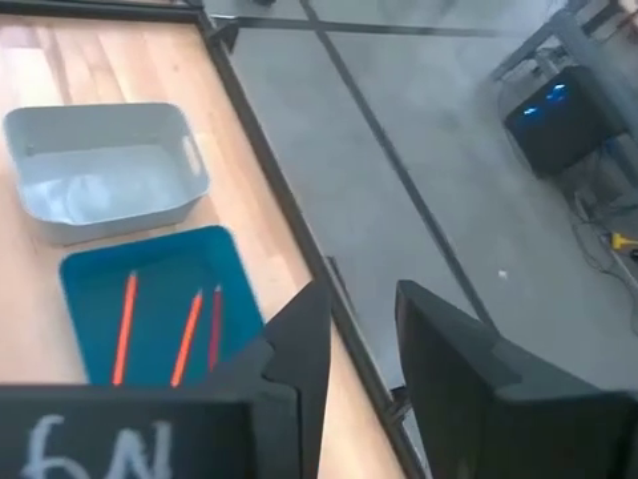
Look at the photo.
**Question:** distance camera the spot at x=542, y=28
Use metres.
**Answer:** 2.73 m

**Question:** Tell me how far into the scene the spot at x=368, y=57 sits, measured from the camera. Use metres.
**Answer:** 2.42 m

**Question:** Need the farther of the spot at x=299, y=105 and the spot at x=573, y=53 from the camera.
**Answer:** The spot at x=573, y=53

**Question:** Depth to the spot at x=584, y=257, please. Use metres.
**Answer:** 2.52 m

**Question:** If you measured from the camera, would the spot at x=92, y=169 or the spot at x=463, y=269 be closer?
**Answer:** The spot at x=92, y=169

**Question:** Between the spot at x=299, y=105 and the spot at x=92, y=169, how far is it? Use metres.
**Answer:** 1.56 m

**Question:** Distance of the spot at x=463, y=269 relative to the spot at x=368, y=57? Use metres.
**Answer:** 1.29 m

